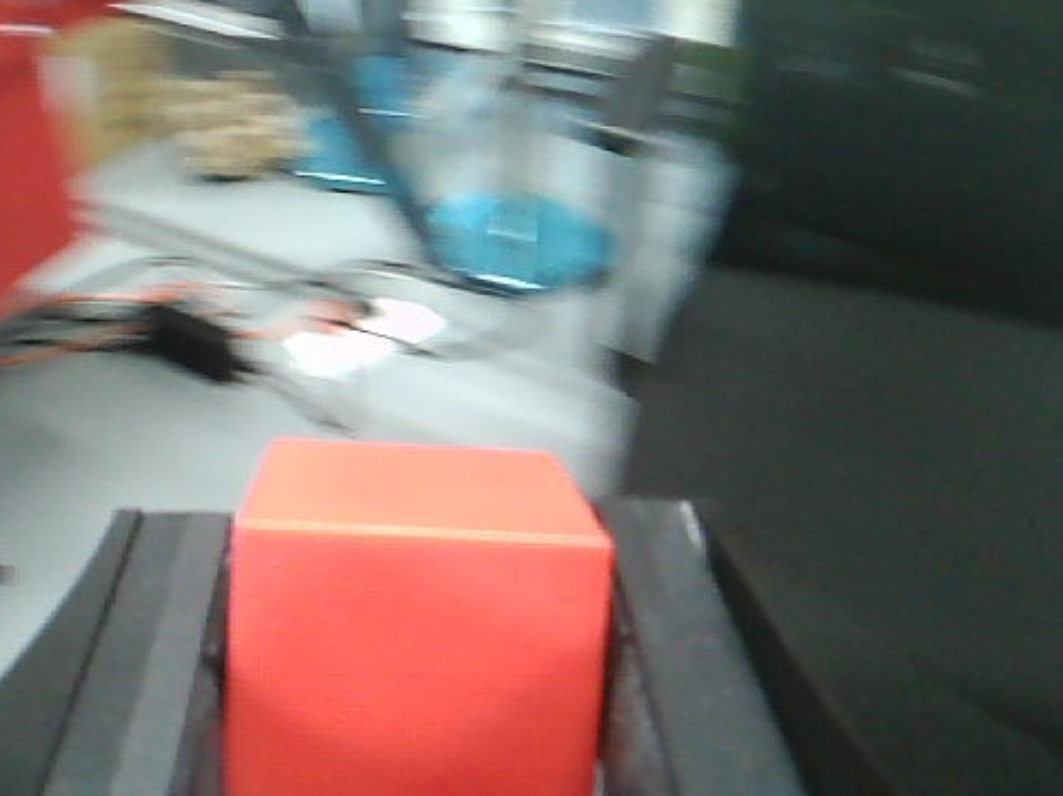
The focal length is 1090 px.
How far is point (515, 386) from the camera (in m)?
1.710
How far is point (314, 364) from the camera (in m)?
1.752
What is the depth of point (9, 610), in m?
1.358
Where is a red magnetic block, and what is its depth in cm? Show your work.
Position in the image: (416, 606)
Edge pixels: (230, 643), (602, 657)
Apparent size = √((602 − 230)² + (657 − 643)²) = 372 px
Physical size ≈ 3.2 cm
Depth = focal length × physical size / apparent size = 1090 × 3.2 / 372 = 9.4 cm
